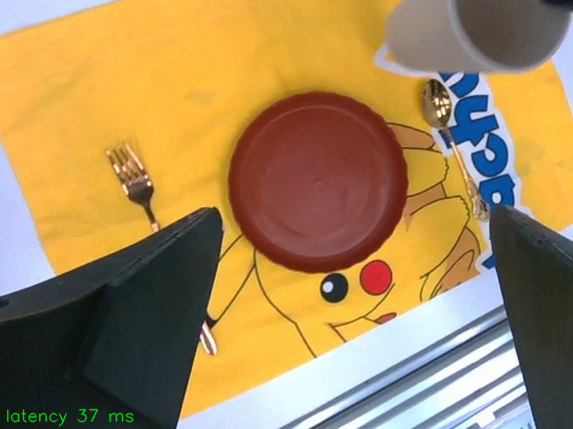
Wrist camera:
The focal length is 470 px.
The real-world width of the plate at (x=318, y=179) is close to 0.175 m.
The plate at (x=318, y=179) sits 0.466 m from the camera.
